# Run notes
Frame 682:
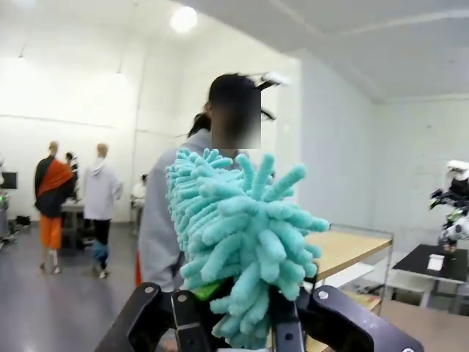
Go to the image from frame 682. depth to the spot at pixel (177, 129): 23.9 feet
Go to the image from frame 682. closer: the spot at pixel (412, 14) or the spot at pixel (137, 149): the spot at pixel (412, 14)
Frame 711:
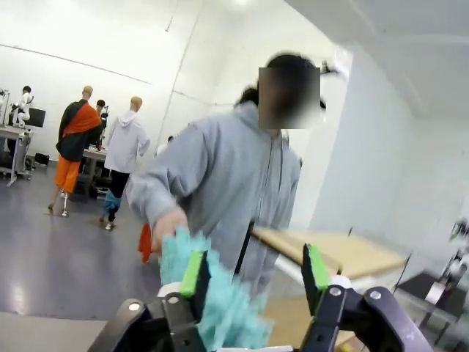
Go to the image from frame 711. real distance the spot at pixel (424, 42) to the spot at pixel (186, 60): 20.3 feet
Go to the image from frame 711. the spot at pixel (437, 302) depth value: 4.2 feet
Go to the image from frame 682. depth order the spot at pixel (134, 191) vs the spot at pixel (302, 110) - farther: the spot at pixel (134, 191)
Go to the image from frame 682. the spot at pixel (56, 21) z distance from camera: 15.9 feet
